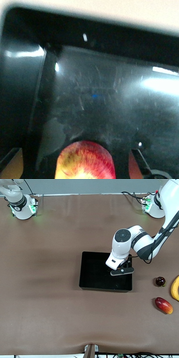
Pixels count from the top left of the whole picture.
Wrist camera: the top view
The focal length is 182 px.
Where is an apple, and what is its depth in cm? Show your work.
Position in the image: (84, 173)
Opposite edges: (55, 171), (114, 171)
Apparent size = 114 - 55 = 59 px
Actual size ≈ 6.0 cm
Distance from the camera = focal length · actual size / apparent size = 182 · 6.0 / 59 = 18.5 cm
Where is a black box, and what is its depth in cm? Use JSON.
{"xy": [18, 98], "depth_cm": 20.3}
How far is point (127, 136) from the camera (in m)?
0.235
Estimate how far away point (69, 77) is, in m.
0.241
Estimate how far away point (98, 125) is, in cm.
23.8
